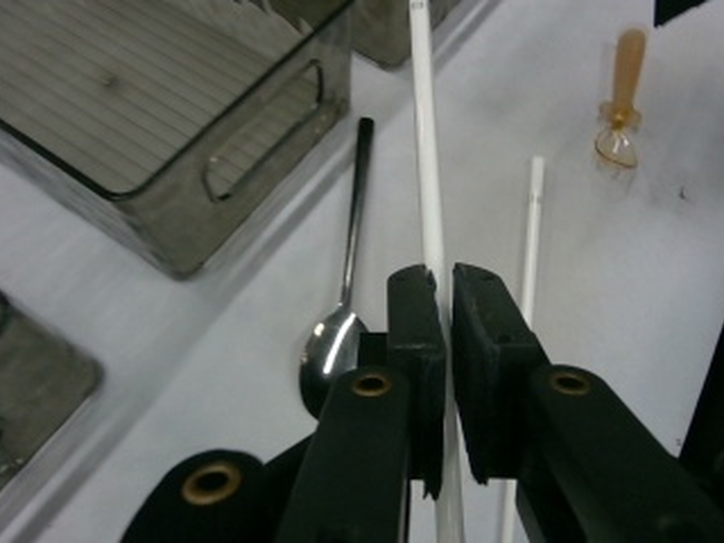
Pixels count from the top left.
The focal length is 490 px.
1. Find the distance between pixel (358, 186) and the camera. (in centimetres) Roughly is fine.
28 cm
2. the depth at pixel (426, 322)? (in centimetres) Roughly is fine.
8 cm
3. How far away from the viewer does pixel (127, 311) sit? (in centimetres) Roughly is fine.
25 cm
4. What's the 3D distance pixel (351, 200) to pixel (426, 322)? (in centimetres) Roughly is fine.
20 cm
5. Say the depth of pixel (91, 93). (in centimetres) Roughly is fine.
31 cm
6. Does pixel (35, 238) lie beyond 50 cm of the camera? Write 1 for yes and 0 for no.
0
